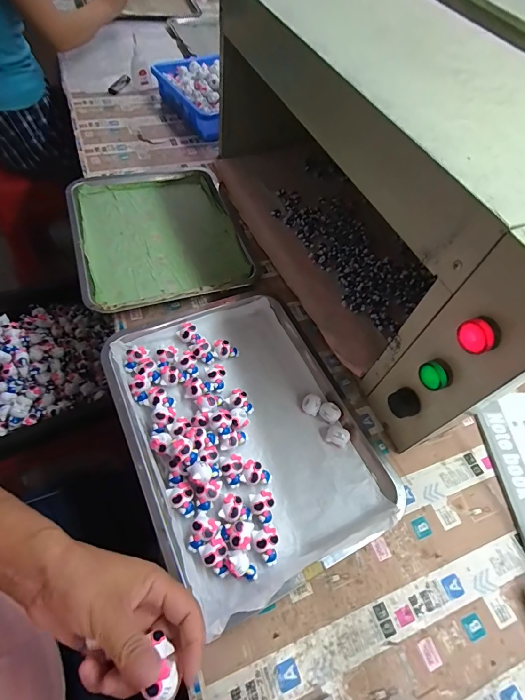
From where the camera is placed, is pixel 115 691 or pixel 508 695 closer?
pixel 115 691

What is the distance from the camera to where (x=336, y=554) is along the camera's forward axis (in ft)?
1.193

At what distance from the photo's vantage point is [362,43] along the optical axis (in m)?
0.418

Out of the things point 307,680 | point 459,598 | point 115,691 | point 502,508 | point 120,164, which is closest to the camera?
point 115,691

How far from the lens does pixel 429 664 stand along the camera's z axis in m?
0.344

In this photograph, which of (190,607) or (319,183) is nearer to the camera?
(190,607)

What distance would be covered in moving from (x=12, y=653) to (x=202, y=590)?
0.172 meters

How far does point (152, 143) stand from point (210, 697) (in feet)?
2.938

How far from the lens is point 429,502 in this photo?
42.1cm

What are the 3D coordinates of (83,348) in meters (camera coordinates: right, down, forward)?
(-0.330, -0.003, 0.670)

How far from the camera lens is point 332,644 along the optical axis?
1.124 ft

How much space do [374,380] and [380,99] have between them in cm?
29.5

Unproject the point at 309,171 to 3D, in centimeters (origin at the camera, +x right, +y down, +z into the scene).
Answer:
(9.6, -36.3, 73.6)

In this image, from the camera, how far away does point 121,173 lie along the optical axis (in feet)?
2.249

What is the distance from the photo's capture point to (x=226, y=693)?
31.5 centimetres

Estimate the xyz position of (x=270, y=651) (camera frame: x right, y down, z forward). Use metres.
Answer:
(0.008, 0.277, 0.334)

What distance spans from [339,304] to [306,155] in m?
0.388

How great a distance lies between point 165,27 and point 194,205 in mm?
957

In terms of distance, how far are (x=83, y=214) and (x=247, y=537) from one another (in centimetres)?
55.1

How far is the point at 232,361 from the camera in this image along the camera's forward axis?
19.03 inches

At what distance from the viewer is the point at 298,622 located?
34.9 centimetres

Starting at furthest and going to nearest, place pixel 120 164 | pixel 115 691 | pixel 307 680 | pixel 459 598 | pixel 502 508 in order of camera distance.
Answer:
pixel 120 164 → pixel 502 508 → pixel 459 598 → pixel 307 680 → pixel 115 691
